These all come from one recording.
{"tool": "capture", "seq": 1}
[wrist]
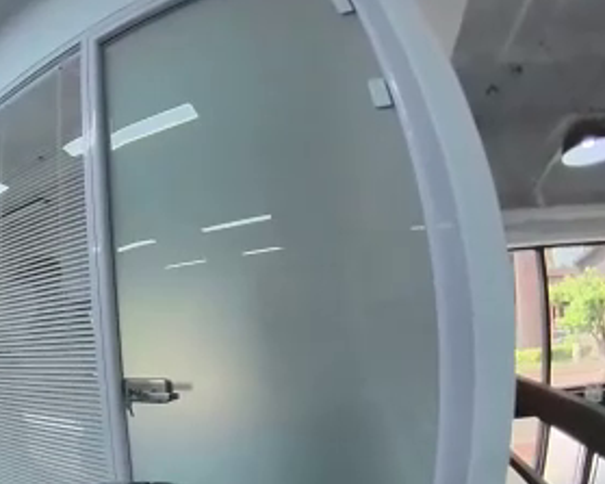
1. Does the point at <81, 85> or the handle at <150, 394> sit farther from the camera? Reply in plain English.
The point at <81, 85> is farther.
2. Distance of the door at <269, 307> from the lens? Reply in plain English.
About 79.4cm from the camera.
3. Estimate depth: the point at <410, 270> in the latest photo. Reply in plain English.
It's about 77.3cm away.
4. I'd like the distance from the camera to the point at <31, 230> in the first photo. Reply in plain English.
It's roughly 89.1cm from the lens.
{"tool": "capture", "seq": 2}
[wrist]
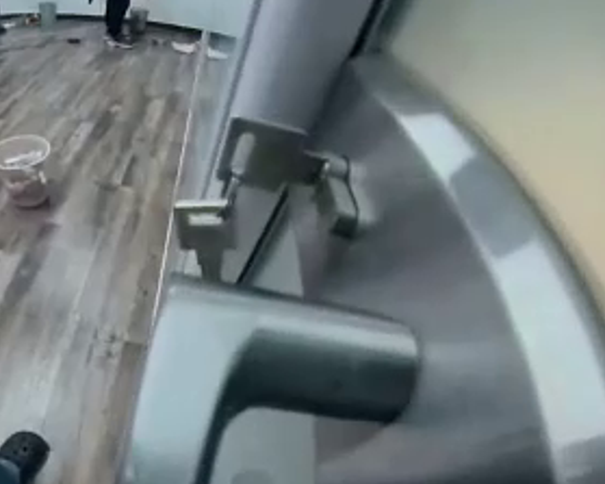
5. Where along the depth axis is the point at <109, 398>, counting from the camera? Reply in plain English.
Roughly 79.4cm from the viewpoint.
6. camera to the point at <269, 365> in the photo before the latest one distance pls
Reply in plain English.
Roughly 76.7cm from the viewpoint.
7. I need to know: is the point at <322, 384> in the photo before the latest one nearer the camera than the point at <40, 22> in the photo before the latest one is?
yep
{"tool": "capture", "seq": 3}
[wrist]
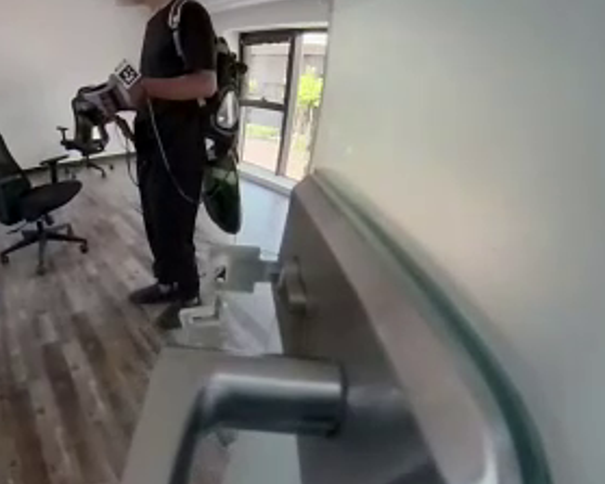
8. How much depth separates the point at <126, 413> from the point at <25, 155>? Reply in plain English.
208.1cm farther.
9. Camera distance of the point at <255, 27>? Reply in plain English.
Looks like 373.8cm.
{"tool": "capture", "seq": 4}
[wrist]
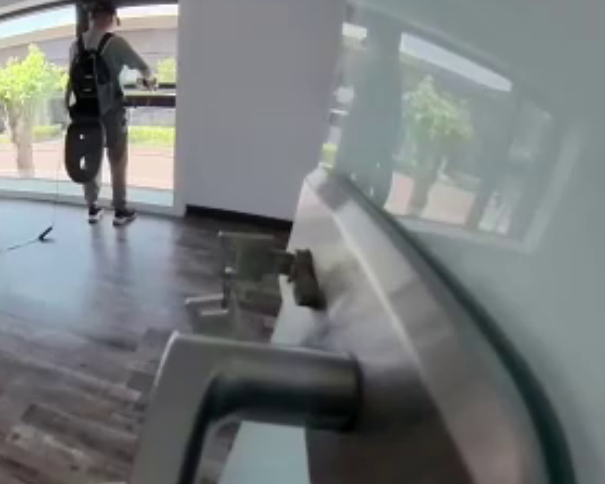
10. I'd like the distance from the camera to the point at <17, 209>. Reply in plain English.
It's about 223.0cm away.
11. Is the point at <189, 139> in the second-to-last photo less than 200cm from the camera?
yep
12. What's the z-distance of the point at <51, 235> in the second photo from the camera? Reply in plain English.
Somewhere near 107.3cm.
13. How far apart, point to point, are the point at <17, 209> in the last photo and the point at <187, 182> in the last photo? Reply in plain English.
Close to 160.3cm.
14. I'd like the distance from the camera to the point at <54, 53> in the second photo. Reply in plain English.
Roughly 229.1cm.
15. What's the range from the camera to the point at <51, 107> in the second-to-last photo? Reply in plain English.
It's about 321.8cm away.
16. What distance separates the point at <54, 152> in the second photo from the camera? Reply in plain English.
I'd say 141.0cm.
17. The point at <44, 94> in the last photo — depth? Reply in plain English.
Depth: 244.8cm.
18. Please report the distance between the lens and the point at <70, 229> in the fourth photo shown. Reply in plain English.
Its depth is about 211.1cm.
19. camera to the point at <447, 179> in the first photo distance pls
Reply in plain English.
That's 75.6cm.
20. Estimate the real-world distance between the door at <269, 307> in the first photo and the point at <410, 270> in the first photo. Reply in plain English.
That's roughly 32.7cm.
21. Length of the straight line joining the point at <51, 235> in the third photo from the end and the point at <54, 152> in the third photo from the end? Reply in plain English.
Around 63.1cm.
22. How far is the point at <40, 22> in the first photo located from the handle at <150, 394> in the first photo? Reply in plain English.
Close to 163.1cm.
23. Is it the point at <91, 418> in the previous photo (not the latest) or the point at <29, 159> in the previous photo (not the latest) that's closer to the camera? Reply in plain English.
It's the point at <91, 418> in the previous photo (not the latest).
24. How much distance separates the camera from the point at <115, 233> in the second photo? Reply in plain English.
I'd estimate 122.8cm.
